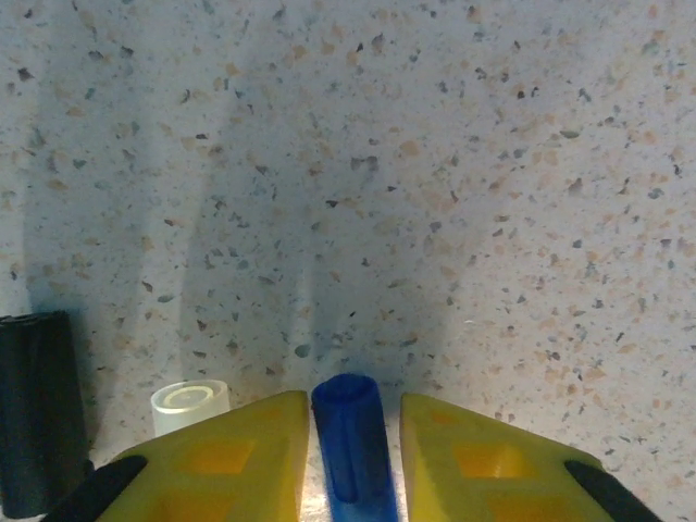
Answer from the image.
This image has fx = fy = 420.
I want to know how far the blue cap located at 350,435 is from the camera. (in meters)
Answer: About 0.089 m.
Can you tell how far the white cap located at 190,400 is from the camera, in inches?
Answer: About 3.6 in.
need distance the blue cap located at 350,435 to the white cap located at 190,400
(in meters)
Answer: About 0.035 m.
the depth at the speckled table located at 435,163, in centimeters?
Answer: About 9.2 cm.
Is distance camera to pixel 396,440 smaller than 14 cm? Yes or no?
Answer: Yes.
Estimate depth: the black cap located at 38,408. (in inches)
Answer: About 3.2 in.
